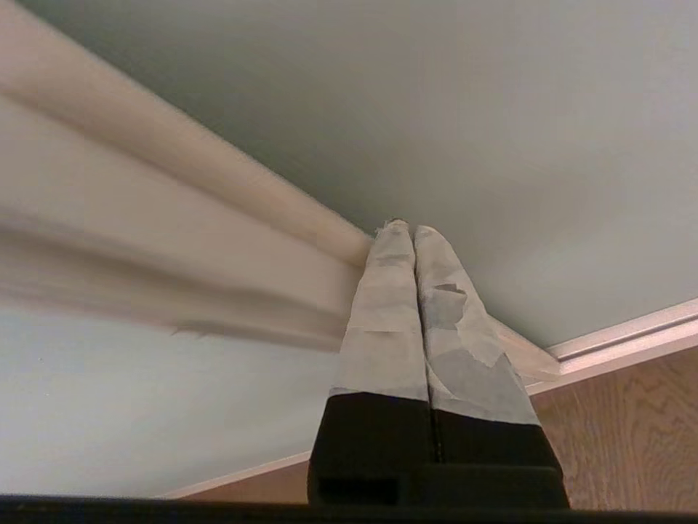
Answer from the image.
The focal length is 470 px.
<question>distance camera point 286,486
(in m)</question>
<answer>0.876</answer>
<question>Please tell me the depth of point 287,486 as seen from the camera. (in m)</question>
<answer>0.876</answer>
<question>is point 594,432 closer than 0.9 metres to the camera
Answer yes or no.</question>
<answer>yes</answer>
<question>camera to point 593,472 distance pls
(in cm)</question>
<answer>67.9</answer>
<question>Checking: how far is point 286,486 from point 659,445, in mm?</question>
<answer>624</answer>
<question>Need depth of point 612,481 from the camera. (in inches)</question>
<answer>26.2</answer>
